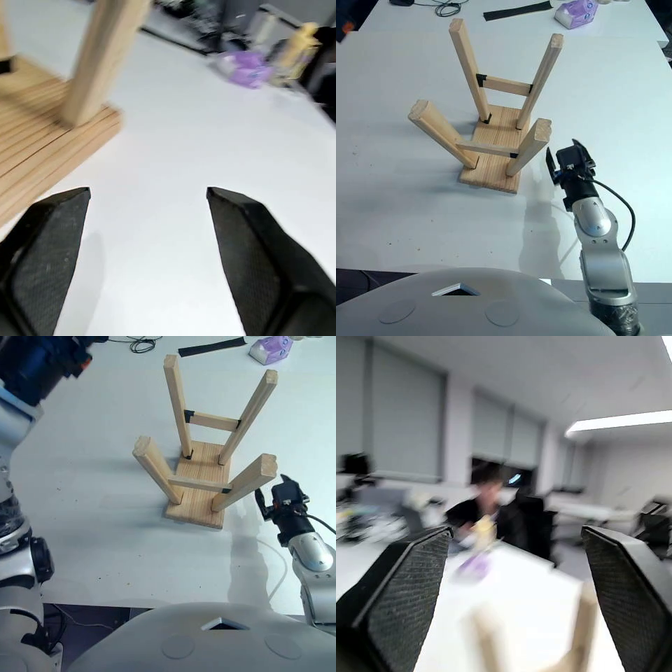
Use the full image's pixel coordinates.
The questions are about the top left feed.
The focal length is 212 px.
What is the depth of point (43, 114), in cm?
18.1
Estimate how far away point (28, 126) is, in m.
0.165
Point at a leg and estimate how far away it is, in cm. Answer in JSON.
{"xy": [97, 59], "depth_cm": 14.6}
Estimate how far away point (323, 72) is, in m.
0.875
